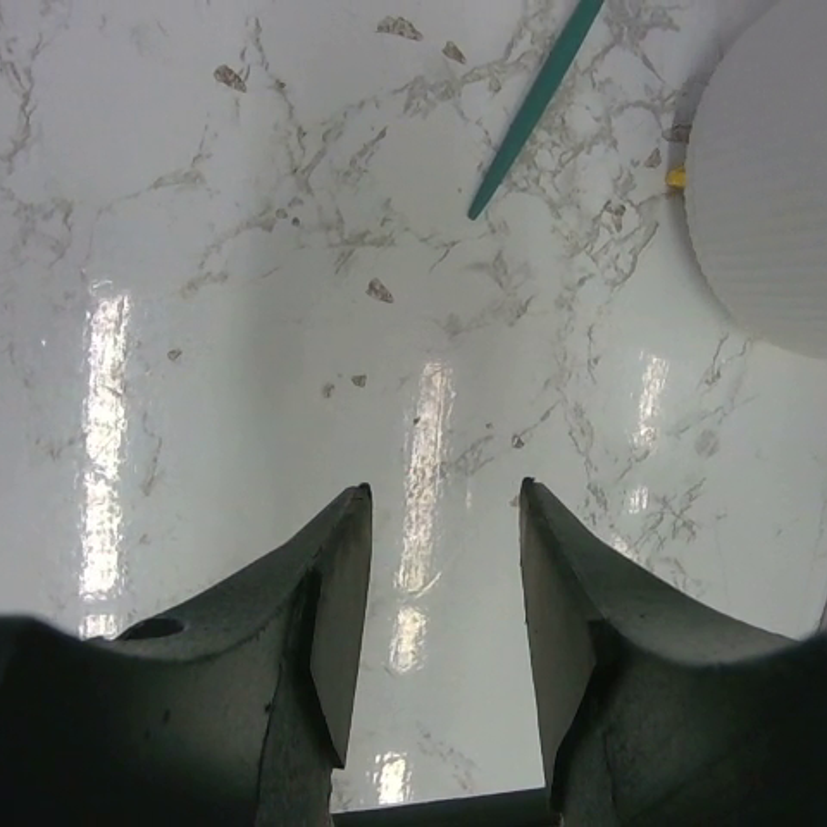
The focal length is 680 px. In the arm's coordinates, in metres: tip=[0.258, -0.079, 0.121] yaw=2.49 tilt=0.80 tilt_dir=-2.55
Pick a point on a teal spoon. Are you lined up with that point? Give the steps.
Teal spoon: pixel (534, 104)
Going straight down, the gripper lands at: (353, 428)
Error right in the image ~ 0.070 m
Error up in the image ~ 0.121 m
Image right, in the arm's axes = (cos(yaw), sin(yaw)) = (cos(2.49), sin(2.49)) = (-0.795, 0.606)
Image up, in the arm's axes = (-sin(yaw), cos(yaw)) = (-0.606, -0.795)
Move = error right * image right + error up * image up = 0.070 * (-0.795, 0.606) + 0.121 * (-0.606, -0.795) = (-0.129, -0.054) m
Goal = tip + move = (0.258, -0.079) + (-0.129, -0.054) = (0.129, -0.133) m
Length of the move = sqrt((-0.129)**2 + (-0.054)**2) = 0.140 m
Lined up (within 0.02 m)? 0.140 >= 0.02, so no
